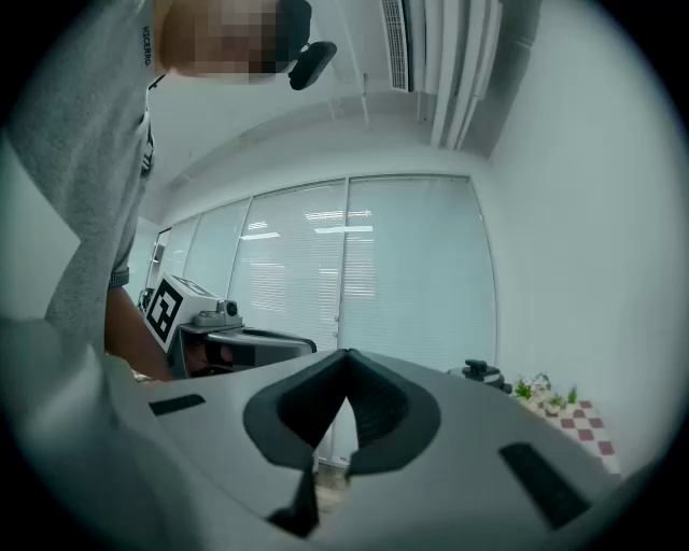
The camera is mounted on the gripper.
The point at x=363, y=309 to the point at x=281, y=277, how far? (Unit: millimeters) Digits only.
694

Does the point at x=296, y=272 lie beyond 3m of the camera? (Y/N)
N.

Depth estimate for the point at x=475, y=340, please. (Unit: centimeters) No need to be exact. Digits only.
84

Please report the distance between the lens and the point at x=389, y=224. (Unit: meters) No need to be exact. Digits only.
1.16

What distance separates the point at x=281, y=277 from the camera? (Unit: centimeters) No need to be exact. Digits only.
126

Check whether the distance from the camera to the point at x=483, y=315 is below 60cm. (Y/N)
N.

